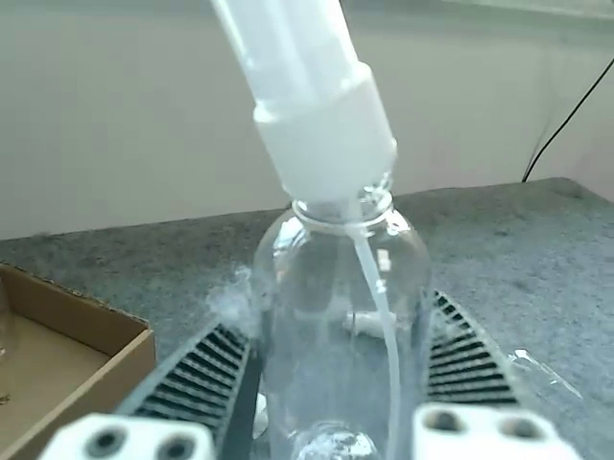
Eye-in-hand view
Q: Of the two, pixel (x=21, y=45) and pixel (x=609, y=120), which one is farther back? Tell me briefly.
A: Pixel (x=609, y=120) is deeper.
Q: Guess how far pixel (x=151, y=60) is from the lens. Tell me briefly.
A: It's roughly 0.404 m from the lens.
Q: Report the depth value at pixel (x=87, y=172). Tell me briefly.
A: Around 0.428 m.
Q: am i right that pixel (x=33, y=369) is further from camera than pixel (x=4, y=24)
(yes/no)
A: No.
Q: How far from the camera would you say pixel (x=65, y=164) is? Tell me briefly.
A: Estimated at 0.417 m.
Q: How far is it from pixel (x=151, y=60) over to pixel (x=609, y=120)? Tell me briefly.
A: I'd say 0.679 m.
